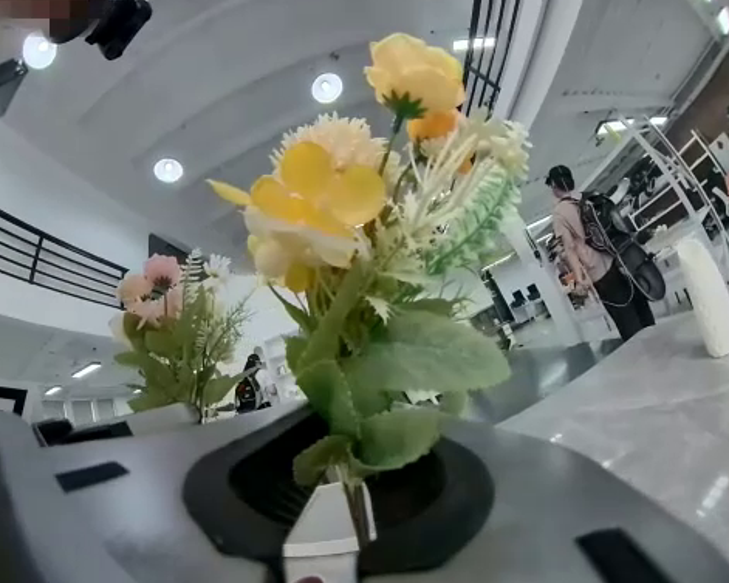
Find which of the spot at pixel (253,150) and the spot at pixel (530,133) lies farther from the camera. the spot at pixel (253,150)
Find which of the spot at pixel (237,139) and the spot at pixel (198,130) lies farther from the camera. the spot at pixel (237,139)
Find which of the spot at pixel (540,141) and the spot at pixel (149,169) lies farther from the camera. the spot at pixel (149,169)
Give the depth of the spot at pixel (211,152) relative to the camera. approximately 385cm
